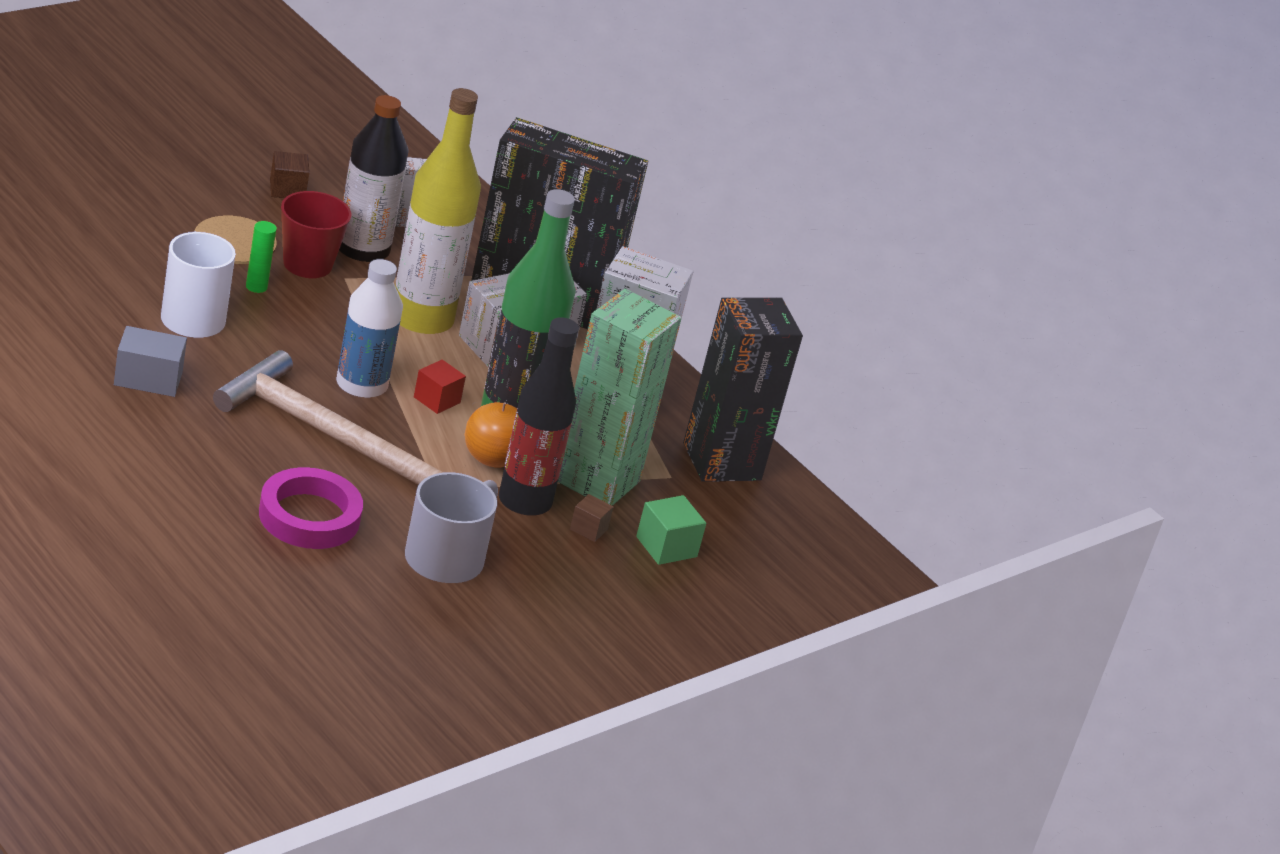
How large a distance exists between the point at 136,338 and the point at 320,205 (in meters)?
0.359

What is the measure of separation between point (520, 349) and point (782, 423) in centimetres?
160.2

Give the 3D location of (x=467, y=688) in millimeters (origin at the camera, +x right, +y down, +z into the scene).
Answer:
(-172, 261, 2822)

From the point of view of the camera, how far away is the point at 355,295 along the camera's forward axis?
3.130 meters

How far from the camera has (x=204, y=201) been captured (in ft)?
11.283

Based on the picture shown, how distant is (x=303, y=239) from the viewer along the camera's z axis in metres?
3.309

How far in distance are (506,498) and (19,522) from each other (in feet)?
1.707

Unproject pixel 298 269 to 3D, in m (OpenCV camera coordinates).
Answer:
(-0.403, -0.186, 3.343)

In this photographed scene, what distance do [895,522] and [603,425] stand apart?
1.517m

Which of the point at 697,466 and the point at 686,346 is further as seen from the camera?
the point at 686,346

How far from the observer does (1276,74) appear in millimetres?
6102

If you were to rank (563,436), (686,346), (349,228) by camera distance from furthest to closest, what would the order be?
(686,346) > (349,228) > (563,436)

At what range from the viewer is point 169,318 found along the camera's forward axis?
3205mm

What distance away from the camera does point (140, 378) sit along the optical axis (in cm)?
309.8

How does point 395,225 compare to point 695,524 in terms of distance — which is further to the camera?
point 395,225

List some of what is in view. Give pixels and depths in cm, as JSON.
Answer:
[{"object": "bottle", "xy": [375, 183], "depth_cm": 334.0}, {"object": "mug", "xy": [197, 284], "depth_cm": 316.6}]

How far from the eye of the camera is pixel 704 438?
317.1 centimetres

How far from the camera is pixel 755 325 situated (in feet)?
10.124
